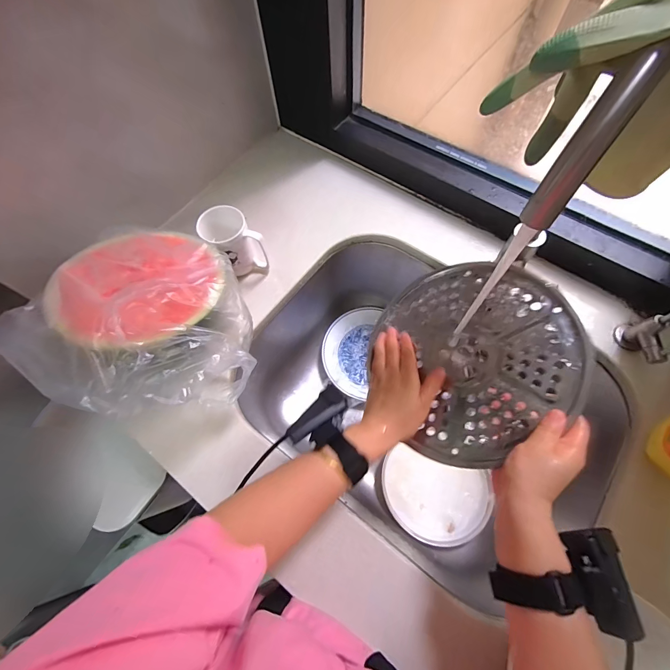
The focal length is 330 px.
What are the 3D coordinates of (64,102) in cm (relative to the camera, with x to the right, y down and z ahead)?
(-36.5, -31.5, 44.9)

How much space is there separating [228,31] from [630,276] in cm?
76.3

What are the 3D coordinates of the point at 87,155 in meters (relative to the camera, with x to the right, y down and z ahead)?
(-0.376, -0.273, 0.505)

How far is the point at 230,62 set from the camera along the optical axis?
59.2 cm

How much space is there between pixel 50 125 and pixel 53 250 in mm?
174

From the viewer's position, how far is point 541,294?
384 millimetres

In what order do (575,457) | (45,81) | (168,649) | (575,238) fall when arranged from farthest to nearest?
(575,238) > (45,81) > (575,457) > (168,649)

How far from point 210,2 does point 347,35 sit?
8.64 inches

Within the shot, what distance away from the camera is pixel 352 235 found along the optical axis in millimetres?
627

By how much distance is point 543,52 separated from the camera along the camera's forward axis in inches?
8.45

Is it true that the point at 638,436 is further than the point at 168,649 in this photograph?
Yes

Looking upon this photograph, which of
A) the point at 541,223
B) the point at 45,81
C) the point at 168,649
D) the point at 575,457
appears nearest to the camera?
the point at 168,649

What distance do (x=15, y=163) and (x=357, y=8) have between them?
0.548m

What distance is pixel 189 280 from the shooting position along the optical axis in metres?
0.426

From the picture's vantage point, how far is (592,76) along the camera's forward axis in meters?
0.232

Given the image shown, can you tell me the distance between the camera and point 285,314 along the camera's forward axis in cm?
59.5

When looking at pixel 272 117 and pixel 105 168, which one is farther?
pixel 272 117

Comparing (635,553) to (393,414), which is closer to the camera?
(393,414)

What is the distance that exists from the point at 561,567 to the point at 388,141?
27.31 inches

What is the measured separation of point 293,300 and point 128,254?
25.7 centimetres

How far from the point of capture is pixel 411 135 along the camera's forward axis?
0.628 meters

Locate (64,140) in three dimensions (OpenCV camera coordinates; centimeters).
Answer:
(-38.0, -27.4, 46.6)

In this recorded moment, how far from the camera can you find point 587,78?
0.234 m
